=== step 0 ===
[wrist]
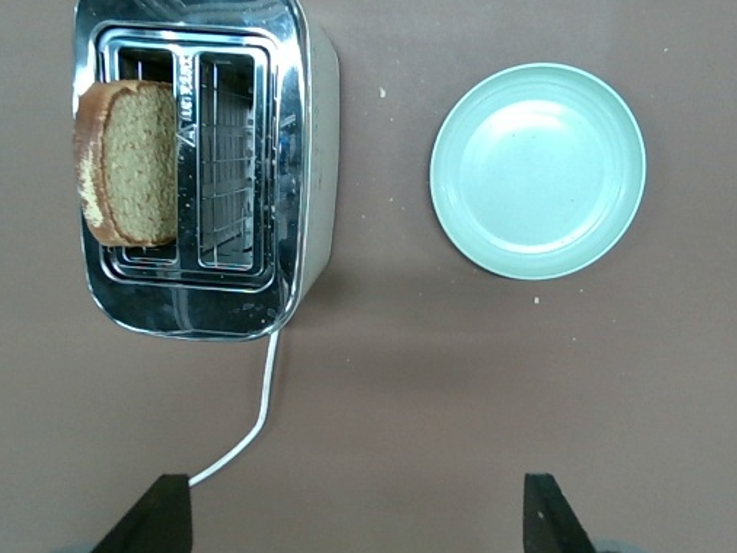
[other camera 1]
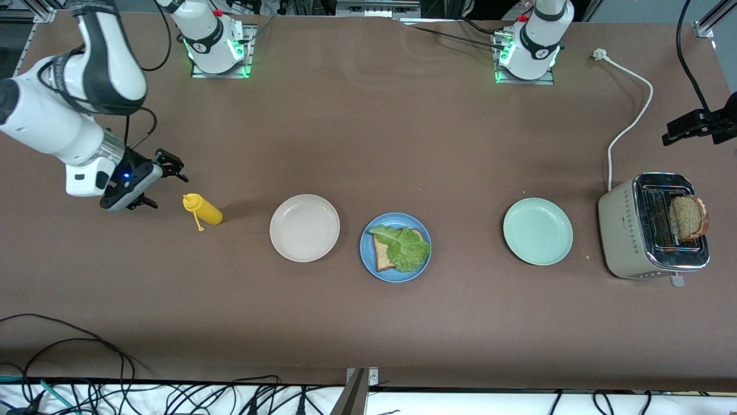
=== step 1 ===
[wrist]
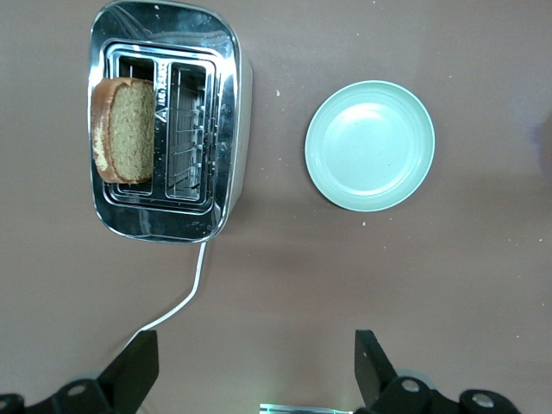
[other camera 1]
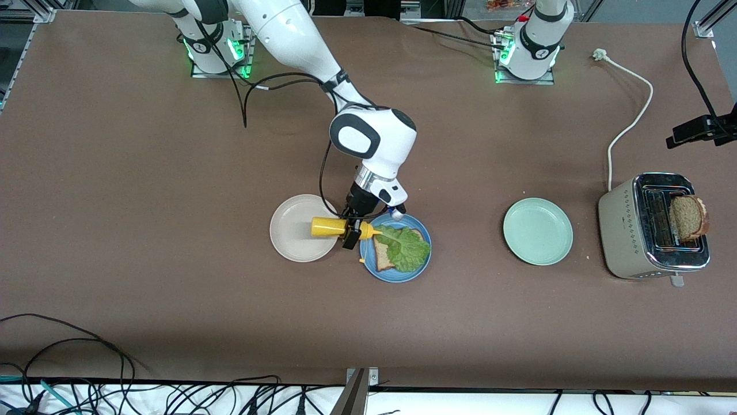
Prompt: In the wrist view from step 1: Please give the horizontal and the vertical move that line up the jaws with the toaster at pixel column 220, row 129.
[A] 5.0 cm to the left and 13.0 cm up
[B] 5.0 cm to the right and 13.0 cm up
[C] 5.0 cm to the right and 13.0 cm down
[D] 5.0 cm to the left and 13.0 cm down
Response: [A] 5.0 cm to the left and 13.0 cm up

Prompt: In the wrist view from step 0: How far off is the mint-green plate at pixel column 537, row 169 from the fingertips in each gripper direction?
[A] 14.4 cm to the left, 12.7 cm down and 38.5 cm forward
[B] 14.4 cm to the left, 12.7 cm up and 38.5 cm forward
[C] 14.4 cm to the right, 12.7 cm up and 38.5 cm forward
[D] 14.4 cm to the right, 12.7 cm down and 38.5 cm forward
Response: [C] 14.4 cm to the right, 12.7 cm up and 38.5 cm forward

